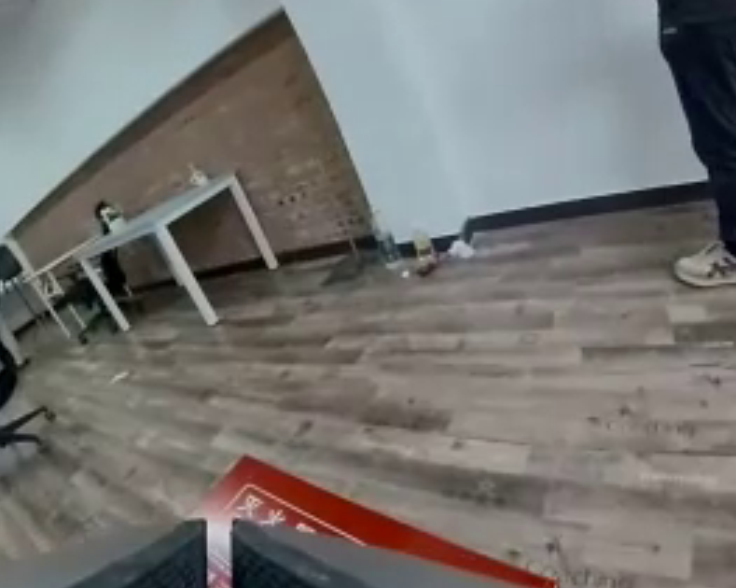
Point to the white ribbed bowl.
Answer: no white ribbed bowl visible
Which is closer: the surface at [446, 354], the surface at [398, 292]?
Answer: surface at [446, 354]
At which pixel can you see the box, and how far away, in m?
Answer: [407, 539], 0.34 m
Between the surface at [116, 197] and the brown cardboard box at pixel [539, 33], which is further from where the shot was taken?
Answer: no brown cardboard box in view
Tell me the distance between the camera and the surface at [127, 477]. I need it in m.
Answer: 1.30
